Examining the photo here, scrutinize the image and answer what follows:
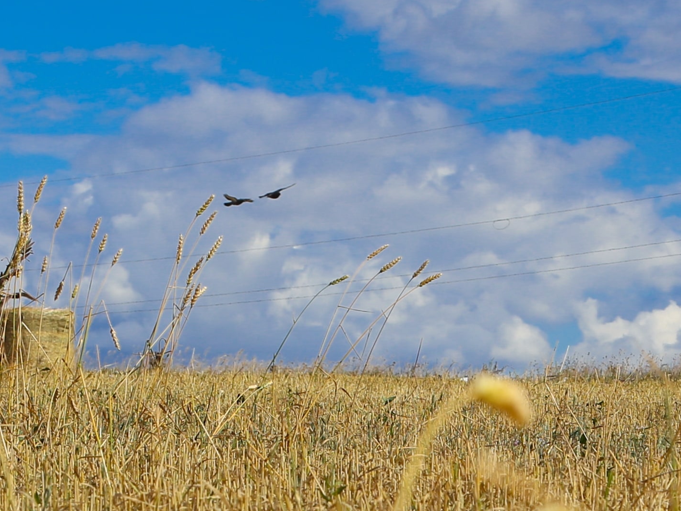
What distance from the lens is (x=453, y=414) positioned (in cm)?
650

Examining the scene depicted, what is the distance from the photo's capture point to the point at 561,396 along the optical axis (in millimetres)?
9455

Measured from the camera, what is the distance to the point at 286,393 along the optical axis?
23.0 ft

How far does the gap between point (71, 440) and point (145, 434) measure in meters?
0.45

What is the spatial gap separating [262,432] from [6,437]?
122 centimetres

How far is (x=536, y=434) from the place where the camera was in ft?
20.6

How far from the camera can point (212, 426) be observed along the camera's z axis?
497cm

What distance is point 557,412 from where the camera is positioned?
7.66 m

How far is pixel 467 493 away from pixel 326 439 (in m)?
1.54

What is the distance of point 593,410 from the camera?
25.2ft

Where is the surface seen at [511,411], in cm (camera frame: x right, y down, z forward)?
(14, 13, 113)

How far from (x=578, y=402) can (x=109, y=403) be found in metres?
4.21

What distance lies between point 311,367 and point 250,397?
231 inches

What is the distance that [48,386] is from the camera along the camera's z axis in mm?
5994

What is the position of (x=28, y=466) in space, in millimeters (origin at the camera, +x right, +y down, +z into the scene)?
(-913, 617, 3801)

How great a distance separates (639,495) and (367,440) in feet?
5.47

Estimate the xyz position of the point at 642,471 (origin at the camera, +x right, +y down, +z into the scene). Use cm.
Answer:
(103, 75, 476)

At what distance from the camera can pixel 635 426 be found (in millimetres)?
7027
